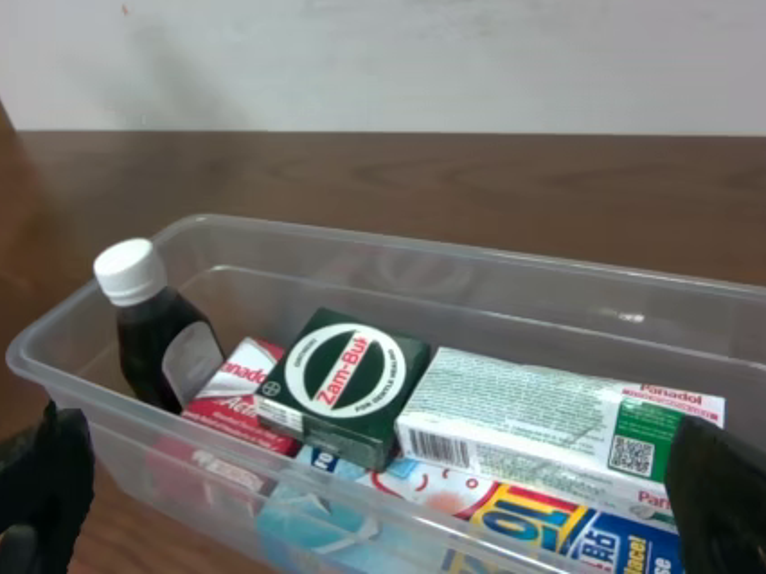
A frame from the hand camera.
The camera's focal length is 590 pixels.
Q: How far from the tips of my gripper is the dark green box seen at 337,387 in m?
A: 0.172 m.
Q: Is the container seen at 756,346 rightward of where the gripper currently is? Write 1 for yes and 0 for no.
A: 1
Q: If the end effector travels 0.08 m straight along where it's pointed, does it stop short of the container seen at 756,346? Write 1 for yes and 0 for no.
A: 1
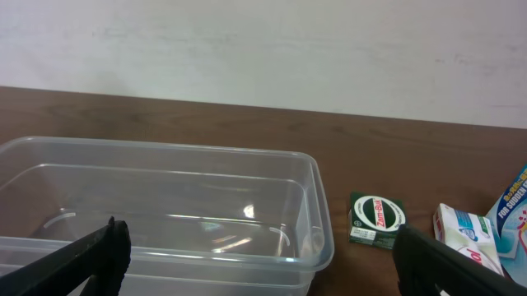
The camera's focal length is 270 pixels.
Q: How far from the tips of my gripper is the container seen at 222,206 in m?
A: 0.220 m.
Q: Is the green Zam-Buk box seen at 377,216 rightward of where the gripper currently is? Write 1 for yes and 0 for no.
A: 1
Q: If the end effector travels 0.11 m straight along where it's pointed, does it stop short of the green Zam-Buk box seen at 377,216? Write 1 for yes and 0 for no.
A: 1
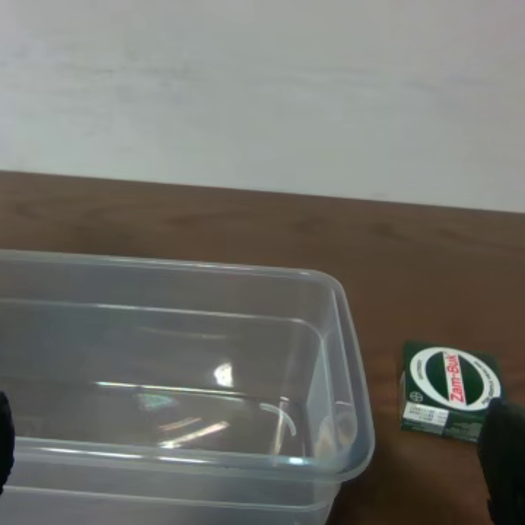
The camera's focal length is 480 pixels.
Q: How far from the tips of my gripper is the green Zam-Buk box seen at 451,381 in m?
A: 0.248 m.
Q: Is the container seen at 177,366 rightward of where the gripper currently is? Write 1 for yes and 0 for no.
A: 0
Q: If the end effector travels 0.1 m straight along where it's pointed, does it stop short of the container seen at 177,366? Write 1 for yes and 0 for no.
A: 1
